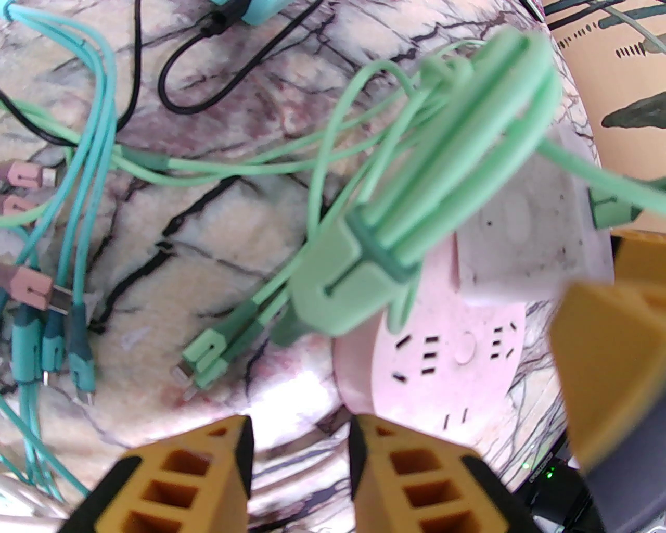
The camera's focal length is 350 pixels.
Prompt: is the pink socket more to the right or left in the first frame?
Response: right

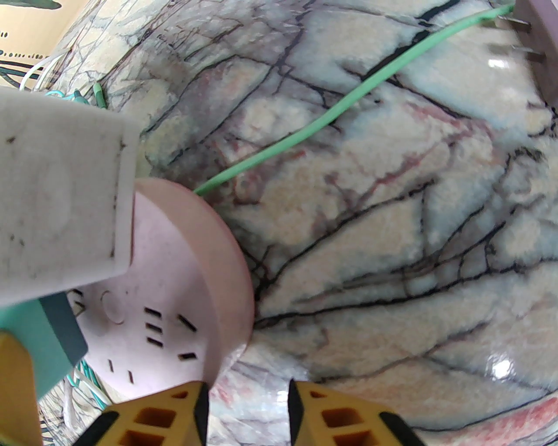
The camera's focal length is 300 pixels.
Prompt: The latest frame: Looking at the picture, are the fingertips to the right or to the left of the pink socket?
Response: right

